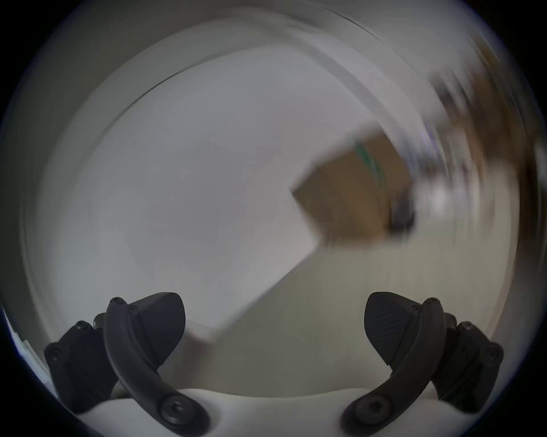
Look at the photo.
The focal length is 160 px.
### How much distance separates the camera from point (x=207, y=224)? Tell me briefly.
1.21 m or so.

### dist point (x=278, y=178) to point (x=318, y=145)? Tell me briefly.
Roughly 0.51 m in a straight line.

### Has point (x=278, y=178) got more than 2.9 m of space between it and the camera?
No

### Can you estimate how far point (x=301, y=91) is from point (x=207, y=224)? Tell me briefly.
Around 1.67 m, point to point.

### Quick one: depth of point (x=318, y=145)? Tell me briefly.
1.34 m or so.

### Which one is farther, camera-wise: point (x=301, y=91) or point (x=225, y=274)? Answer in a sentence.
It would be point (x=301, y=91).

### What distance separates point (x=255, y=226) from the camera? Answer in a sentence.
That's 1.24 m.

